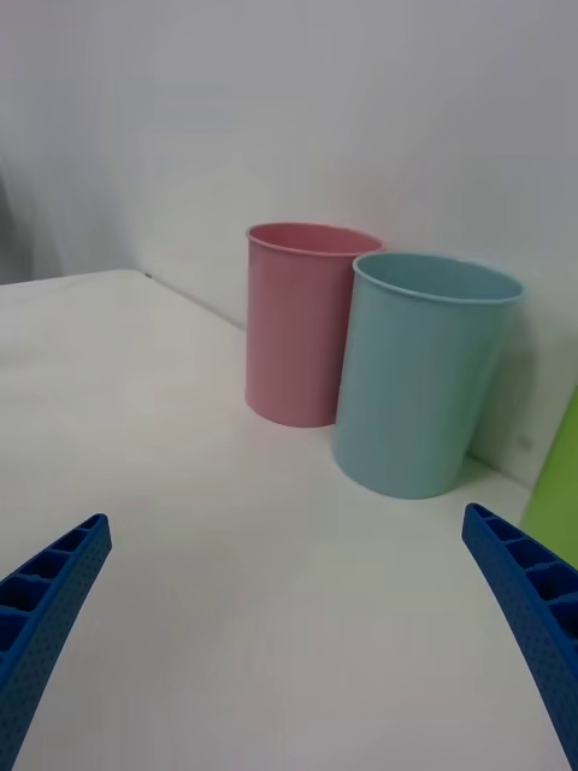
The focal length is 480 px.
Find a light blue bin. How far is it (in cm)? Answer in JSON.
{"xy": [422, 375], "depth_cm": 42.8}
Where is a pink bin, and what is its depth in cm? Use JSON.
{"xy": [302, 323], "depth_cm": 52.9}
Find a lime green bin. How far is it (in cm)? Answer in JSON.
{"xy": [560, 482], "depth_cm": 36.4}
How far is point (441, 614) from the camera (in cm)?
37.8
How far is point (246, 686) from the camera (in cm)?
31.9
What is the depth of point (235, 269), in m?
0.828
